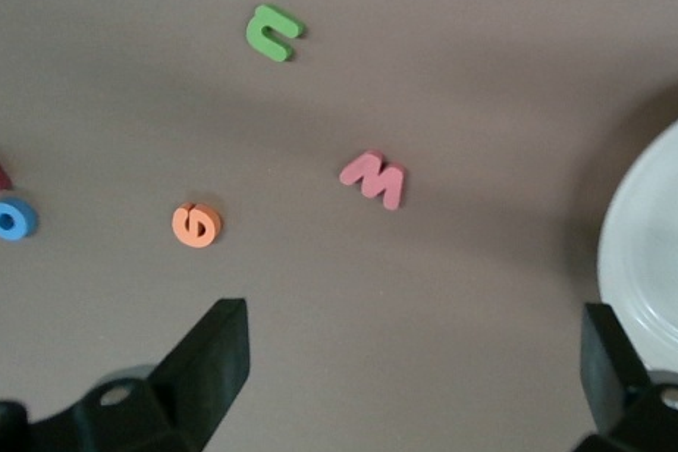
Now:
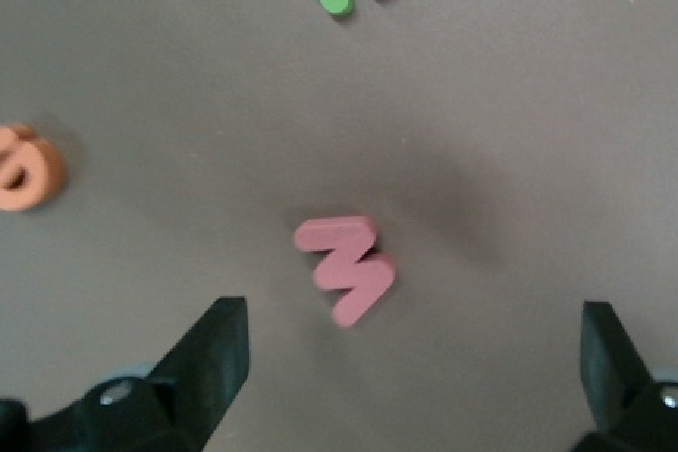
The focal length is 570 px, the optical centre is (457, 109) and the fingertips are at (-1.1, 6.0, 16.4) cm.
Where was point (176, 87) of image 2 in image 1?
[238, 142]
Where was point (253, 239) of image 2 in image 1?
[324, 193]
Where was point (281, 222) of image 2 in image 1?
[331, 177]
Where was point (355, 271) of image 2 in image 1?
[381, 180]
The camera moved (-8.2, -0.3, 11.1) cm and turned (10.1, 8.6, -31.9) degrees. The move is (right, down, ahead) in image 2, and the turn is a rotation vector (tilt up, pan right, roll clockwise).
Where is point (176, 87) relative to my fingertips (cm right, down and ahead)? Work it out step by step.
In image 1: (238, 142)
Lens distortion: small
With the camera's turn undone = (238, 142) rotated by (-10.1, -8.6, 31.9) degrees = (124, 89)
Parallax in x = 124 - 176 = -52 px
Pixels from centre = 124 - 457 = -333 px
Depth = (focal length * move right - pixels from centre * move ahead) / parallax = (570 * (-8.2) - (-333) * 11.1) / (-52) = (-4674 - (-3696.3)) / (-52) = -977.7 / (-52) = 18.8 cm
Right of the camera = (x - centre x) * depth / focal length = (176 - 457) * 18.8 / 570 = -9.3 cm
Down from the camera = (y - centre y) * depth / focal length = (87 - 109) * 18.8 / 570 = -0.7 cm
From the fingertips = (right, down, depth) - fingertips = (-9.3, -0.7, 18.8) - (-1.1, 6.0, 16.4) = (-8.2, -6.7, 2.4) cm
Between the fingers? no
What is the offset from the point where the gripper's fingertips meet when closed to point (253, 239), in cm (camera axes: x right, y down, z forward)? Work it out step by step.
In image 1: (324, 193)
Lens distortion: small
With the camera's turn undone = (324, 193) rotated by (-10.1, -8.6, 31.9) degrees = (173, 185)
Parallax in x = 173 - 253 = -80 px
Pixels from centre = 173 - 457 = -284 px
Depth = (focal length * move right - pixels from centre * move ahead) / parallax = (570 * (-8.2) - (-284) * 11.1) / (-80) = (-4674 - (-3152.4)) / (-80) = -1521.6 / (-80) = 19.0 cm
Right of the camera = (x - centre x) * depth / focal length = (253 - 457) * 19.0 / 570 = -6.8 cm
Down from the camera = (y - centre y) * depth / focal length = (239 - 109) * 19.0 / 570 = 4.3 cm
From the fingertips = (right, down, depth) - fingertips = (-6.8, 4.3, 19.0) - (-1.1, 6.0, 16.4) = (-5.7, -1.7, 2.6) cm
Between the fingers? no
